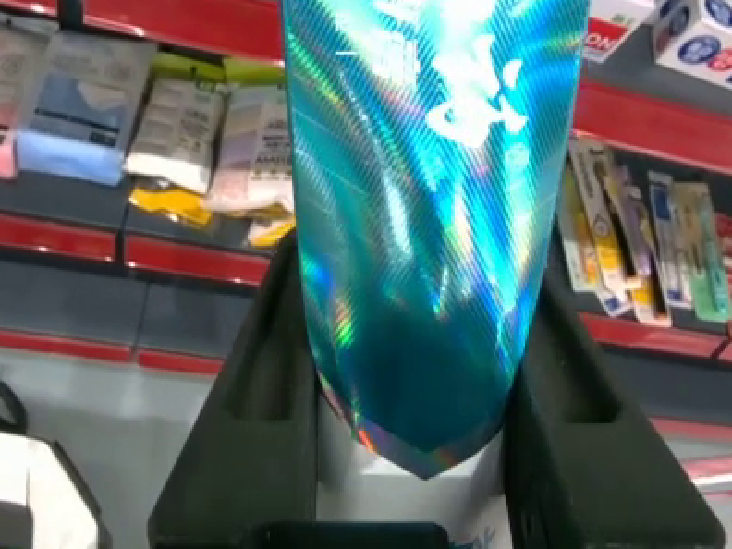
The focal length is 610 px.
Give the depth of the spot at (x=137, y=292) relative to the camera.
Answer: 43.5 inches, roughly.
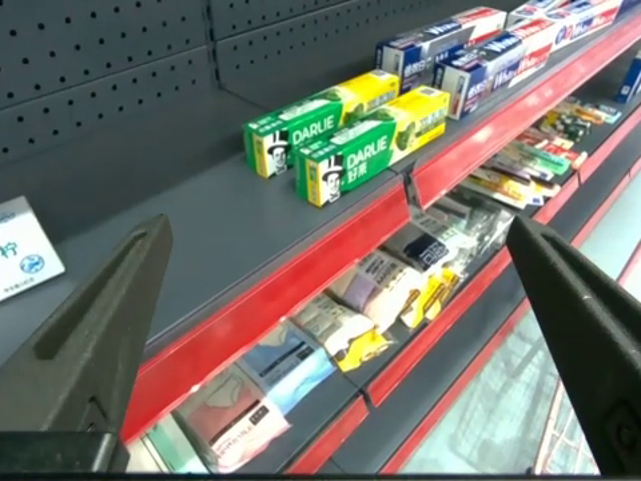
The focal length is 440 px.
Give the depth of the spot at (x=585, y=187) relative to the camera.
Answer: 68.4 inches, roughly.
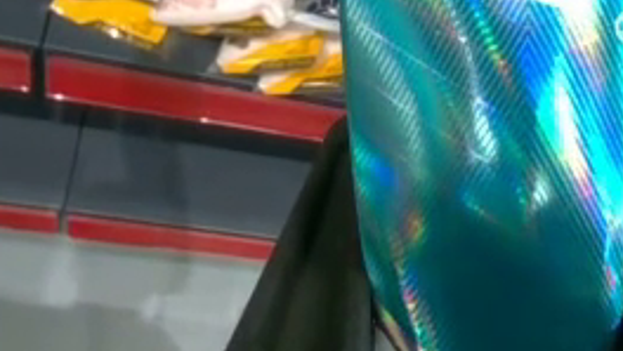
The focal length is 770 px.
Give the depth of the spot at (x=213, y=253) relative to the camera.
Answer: 45.9 inches, roughly.
